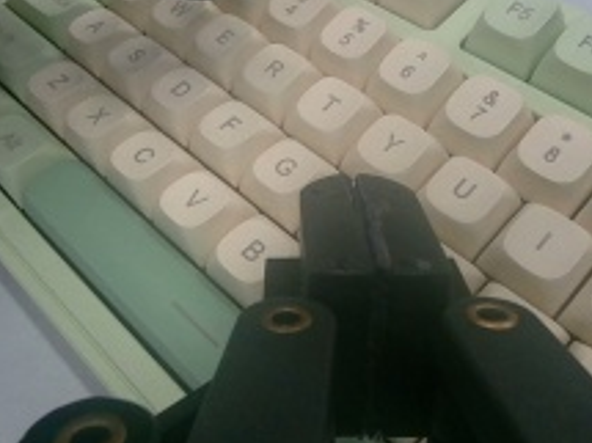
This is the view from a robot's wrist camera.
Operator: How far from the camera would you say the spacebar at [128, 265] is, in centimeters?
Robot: 12.6 centimeters
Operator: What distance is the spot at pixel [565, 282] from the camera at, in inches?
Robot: 4.3 inches
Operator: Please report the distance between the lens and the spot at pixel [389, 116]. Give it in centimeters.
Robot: 13.4 centimeters
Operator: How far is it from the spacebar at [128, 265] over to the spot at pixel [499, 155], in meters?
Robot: 0.082 meters
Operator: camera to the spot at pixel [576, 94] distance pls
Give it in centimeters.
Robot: 13.2 centimeters
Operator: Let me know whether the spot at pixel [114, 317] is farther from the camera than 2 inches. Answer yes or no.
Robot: yes
